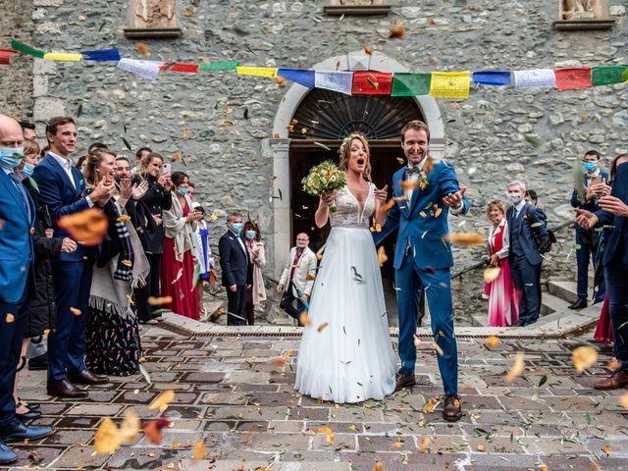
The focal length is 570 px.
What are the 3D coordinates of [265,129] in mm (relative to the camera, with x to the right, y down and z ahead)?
(-871, -1910, 10289)

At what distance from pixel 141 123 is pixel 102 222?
19.9 feet

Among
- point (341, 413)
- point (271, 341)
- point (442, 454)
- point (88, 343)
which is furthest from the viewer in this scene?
point (271, 341)

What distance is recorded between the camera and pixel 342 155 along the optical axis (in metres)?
4.94

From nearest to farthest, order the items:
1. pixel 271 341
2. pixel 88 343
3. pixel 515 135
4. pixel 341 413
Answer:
pixel 341 413 < pixel 88 343 < pixel 271 341 < pixel 515 135

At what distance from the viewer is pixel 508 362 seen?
565 centimetres

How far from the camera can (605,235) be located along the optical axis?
225 inches

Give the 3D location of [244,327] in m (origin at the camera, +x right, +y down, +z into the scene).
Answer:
(-0.87, 1.15, 7.21)

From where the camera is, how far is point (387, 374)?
15.1 ft

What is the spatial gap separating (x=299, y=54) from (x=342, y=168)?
19.5 ft

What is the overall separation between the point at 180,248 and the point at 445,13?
626cm

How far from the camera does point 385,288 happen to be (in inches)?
591

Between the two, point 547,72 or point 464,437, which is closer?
point 464,437

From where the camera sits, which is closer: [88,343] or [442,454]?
[442,454]

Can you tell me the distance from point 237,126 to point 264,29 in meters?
1.76

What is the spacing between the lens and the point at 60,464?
129 inches

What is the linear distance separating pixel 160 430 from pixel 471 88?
836 cm

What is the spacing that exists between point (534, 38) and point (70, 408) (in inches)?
369

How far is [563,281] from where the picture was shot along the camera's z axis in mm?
10008

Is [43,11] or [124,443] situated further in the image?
[43,11]

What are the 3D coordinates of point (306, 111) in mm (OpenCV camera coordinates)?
(-134, -2266, 10469)

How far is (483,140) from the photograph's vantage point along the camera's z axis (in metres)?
10.1

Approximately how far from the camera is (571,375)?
17.0 ft
